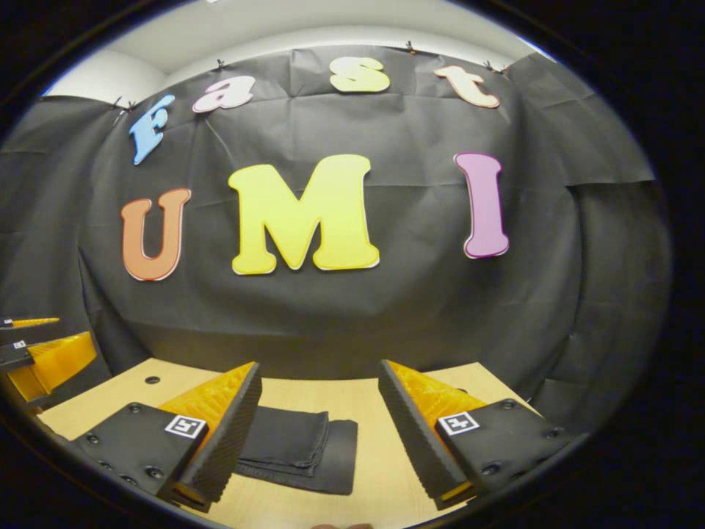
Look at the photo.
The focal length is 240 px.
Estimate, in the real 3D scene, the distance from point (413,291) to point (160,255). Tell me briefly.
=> About 773 millimeters, straight-line.
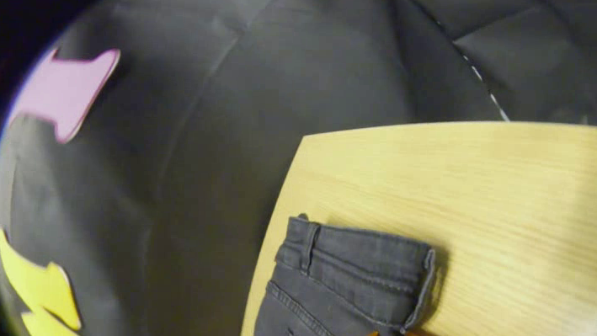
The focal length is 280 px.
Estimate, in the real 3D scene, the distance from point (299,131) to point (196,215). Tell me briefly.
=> About 243 millimeters, straight-line.
